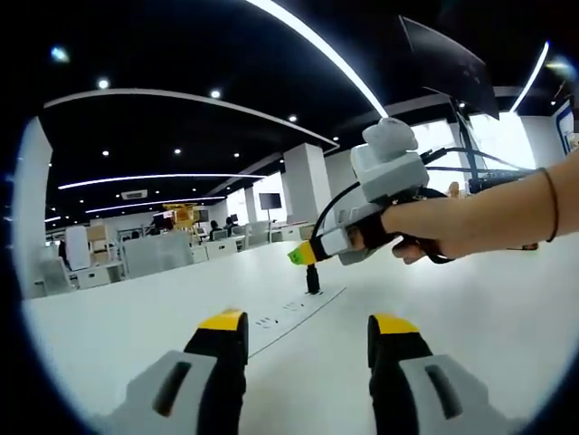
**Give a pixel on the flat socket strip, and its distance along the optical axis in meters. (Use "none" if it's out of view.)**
(288, 318), 0.19 metres

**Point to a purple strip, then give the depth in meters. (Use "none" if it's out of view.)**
none

